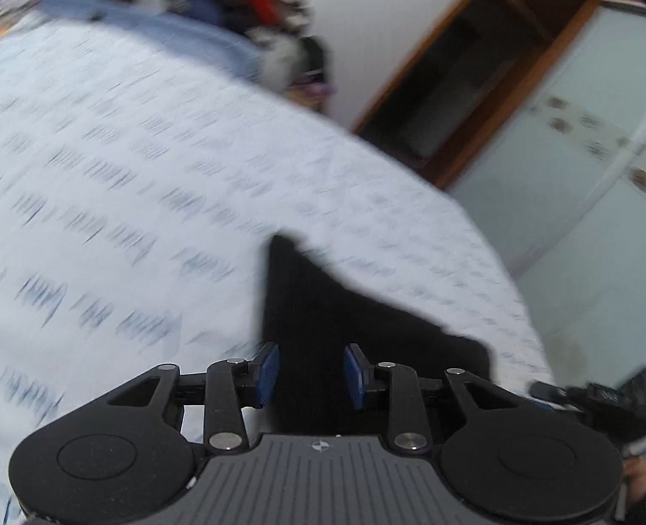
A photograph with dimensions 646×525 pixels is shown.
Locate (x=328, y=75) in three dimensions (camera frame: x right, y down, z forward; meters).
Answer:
(0.044, -1.390, 2.056)

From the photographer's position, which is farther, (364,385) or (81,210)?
(81,210)

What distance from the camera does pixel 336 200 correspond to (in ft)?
1.407

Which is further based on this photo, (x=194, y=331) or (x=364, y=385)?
(x=194, y=331)

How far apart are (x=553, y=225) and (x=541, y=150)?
1.366 ft

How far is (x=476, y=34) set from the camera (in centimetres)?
253.1

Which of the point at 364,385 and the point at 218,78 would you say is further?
the point at 218,78

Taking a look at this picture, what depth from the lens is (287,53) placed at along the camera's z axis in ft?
5.551

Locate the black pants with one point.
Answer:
[357,330]

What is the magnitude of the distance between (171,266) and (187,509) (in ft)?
0.659

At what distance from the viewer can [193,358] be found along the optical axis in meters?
0.179

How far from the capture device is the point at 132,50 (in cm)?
43.7

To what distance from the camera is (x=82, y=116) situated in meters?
0.254

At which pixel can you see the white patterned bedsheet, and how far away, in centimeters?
(133, 182), 24.4 centimeters

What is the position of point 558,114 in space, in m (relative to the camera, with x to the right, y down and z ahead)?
(1.057, -0.676, 1.009)

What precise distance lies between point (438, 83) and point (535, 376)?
12.017 feet

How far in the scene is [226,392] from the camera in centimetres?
8.0

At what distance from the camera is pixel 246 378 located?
3.80 inches

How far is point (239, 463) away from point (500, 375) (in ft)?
1.414
